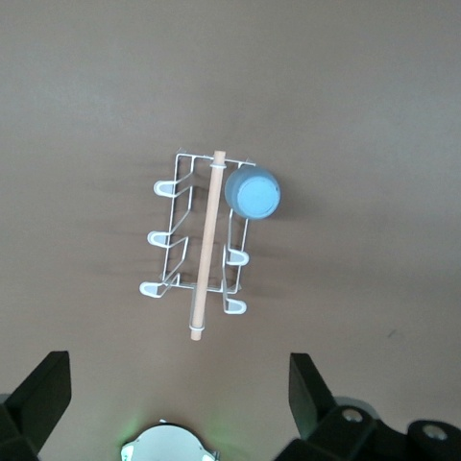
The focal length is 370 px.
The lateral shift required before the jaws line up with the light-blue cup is 7 cm to the right.
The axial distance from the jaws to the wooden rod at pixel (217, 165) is 29 cm.
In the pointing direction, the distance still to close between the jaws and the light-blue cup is 31 cm.
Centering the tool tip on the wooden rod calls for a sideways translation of 3 cm to the right.
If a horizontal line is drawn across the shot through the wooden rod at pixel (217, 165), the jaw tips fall below it.
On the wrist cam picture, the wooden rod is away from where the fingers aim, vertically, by 12 cm up.
